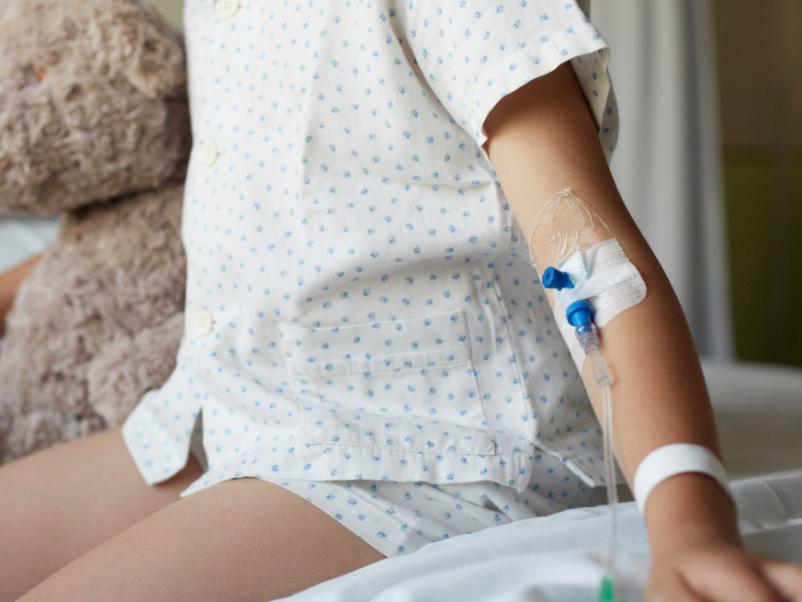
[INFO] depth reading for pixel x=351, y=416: 80.6 cm
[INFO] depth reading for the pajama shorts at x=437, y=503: 78.4 cm
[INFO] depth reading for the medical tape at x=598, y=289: 68.0 cm
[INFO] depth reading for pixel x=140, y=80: 95.2 cm
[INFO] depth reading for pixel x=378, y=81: 79.3 cm
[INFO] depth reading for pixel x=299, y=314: 82.7 cm
